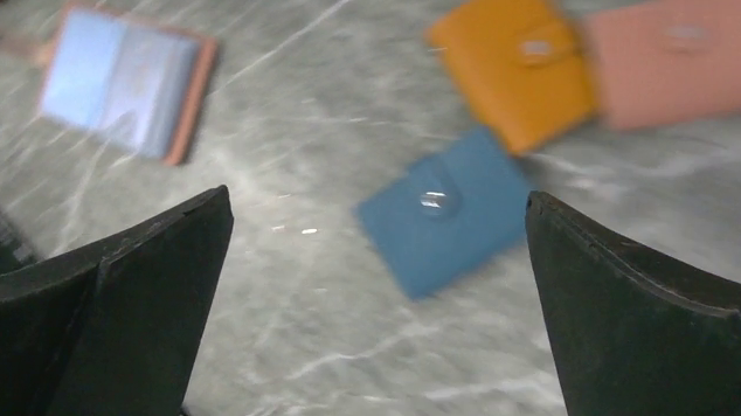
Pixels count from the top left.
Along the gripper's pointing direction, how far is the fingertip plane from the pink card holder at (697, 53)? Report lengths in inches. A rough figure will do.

6 inches

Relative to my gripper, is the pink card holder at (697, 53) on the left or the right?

Right

